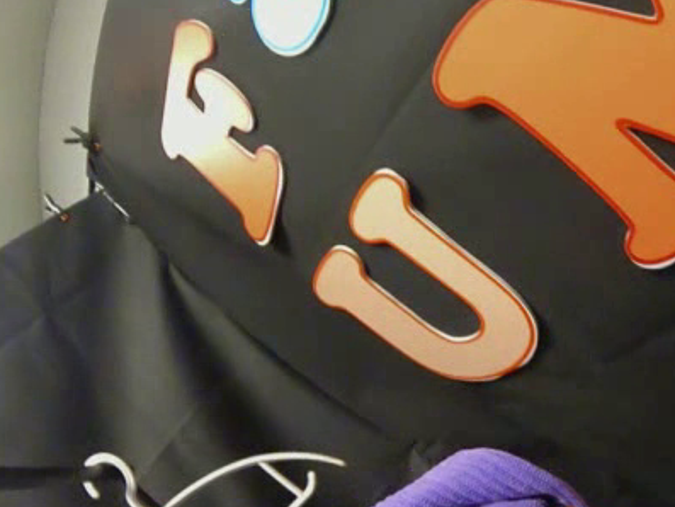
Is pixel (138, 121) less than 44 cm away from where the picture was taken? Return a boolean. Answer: false
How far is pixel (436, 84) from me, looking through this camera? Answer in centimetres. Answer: Relative to the camera, pixel (436, 84) sits at a depth of 51.6 cm.
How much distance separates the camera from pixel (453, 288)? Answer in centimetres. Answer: The range from the camera to pixel (453, 288) is 64.5 cm.
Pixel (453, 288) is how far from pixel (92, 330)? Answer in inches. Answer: Taking depth into account, pixel (92, 330) and pixel (453, 288) are 33.7 in apart.
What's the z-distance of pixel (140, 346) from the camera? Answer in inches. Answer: In this image, the depth of pixel (140, 346) is roughly 44.1 in.
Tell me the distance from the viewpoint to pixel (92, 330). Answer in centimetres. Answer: In this image, the depth of pixel (92, 330) is roughly 112.2 cm.
